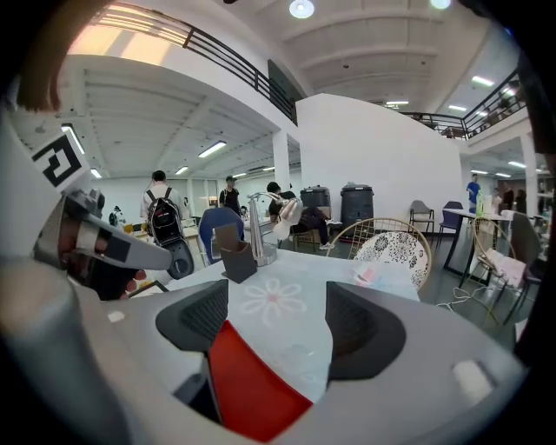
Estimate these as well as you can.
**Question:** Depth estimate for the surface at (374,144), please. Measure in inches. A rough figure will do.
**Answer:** 82

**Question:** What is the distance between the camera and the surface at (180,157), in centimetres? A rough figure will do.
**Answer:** 347

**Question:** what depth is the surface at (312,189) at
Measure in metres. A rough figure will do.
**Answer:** 2.39

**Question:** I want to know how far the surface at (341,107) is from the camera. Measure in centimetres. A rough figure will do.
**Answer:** 227

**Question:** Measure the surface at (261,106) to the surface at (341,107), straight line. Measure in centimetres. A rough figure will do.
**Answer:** 190

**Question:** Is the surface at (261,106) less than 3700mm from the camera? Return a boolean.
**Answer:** True

